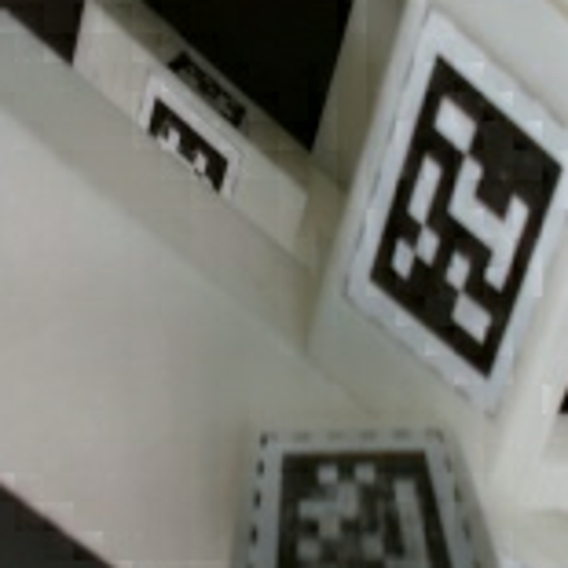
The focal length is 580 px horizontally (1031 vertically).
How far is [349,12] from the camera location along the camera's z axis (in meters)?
0.169

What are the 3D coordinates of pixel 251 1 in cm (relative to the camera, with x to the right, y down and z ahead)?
(-1.0, -4.7, 17.4)

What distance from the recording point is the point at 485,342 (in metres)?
0.093

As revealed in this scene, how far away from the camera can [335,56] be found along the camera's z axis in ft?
0.570

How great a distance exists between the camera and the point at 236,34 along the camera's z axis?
175 mm

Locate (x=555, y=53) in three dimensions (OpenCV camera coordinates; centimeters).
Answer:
(3.8, -1.8, 8.1)

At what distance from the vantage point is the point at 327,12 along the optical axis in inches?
6.78

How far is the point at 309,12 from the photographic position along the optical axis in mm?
173

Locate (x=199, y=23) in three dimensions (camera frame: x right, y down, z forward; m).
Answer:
(-0.025, -0.043, 0.175)

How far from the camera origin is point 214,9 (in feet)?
0.573

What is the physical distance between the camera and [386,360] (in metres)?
0.089

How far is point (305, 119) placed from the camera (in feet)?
0.581
